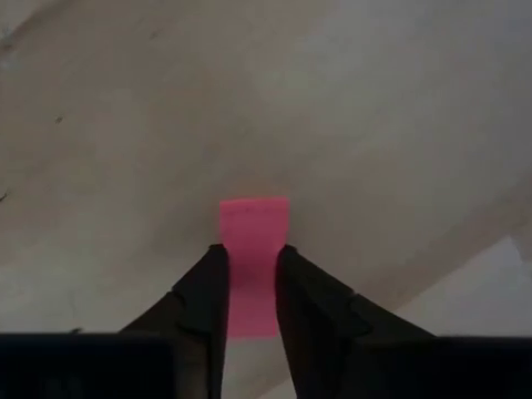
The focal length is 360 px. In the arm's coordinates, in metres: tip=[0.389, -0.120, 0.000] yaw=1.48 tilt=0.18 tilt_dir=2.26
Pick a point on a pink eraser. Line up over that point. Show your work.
Pink eraser: at (253, 217)
Going straight down, the gripper lands at: (254, 265)
Gap right in the picture ≈ -0.001 m
Gap up in the picture ≈ 0.016 m
Picture right, in the arm's axes = (cos(yaw), sin(yaw)) = (cos(1.48), sin(1.48)) = (0.091, 0.996)
Picture up, in the arm's axes = (-sin(yaw), cos(yaw)) = (-0.996, 0.091)
Move = gap right × picture right + gap up × picture up = -0.001 × (0.091, 0.996) + 0.016 × (-0.996, 0.091) = (-0.016, 0.000) m
Goal = tip + move = (0.389, -0.120) + (-0.016, 0.000) = (0.373, -0.120) m
Distance to move = √((-0.016)² + 0.000²) = 0.016 m
Lined up before the move (within 0.02 m)? 0.016 < 0.02, so yes
